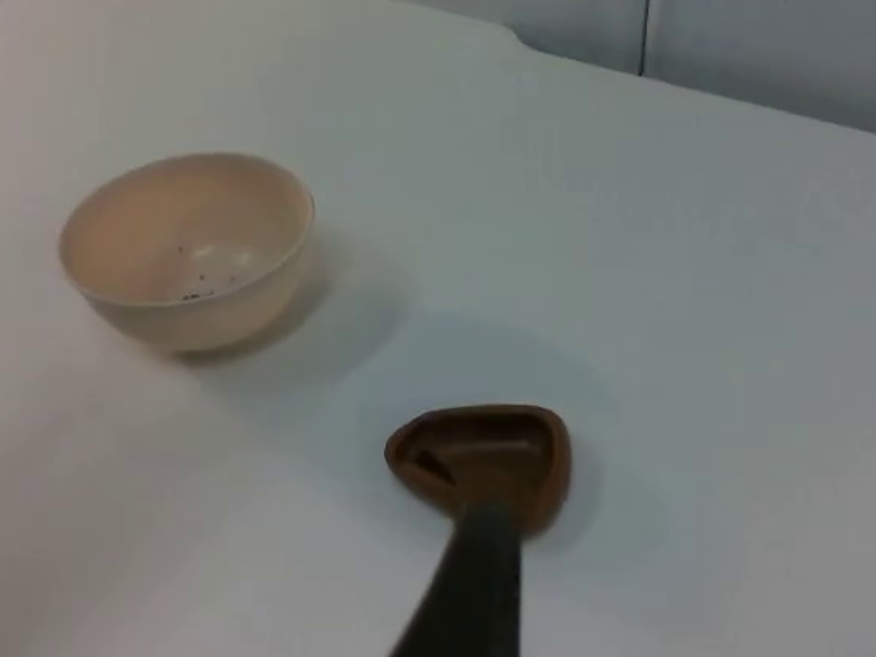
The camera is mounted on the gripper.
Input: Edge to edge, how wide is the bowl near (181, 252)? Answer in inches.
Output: 5.4 in
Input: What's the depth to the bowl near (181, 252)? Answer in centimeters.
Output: 64.1 cm
